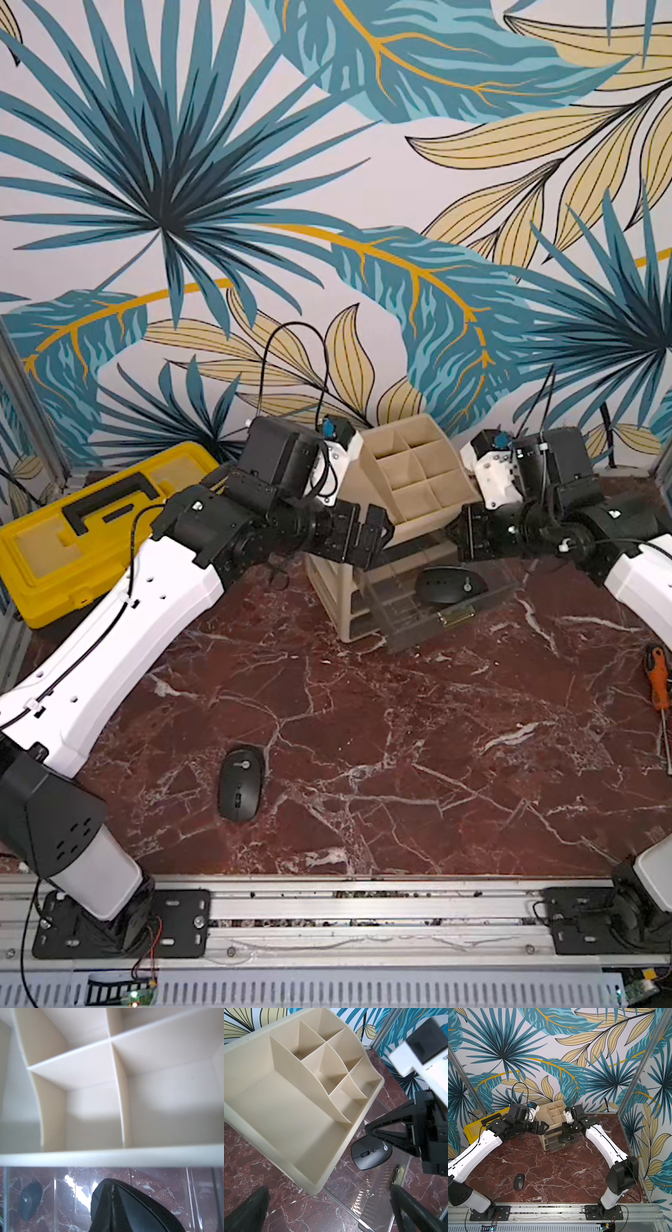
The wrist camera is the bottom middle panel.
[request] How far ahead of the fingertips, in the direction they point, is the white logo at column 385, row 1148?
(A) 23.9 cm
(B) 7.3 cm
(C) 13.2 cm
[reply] C
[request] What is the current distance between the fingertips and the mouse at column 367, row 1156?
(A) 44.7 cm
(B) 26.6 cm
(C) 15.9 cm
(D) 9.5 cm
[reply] C
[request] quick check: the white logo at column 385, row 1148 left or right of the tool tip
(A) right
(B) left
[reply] A
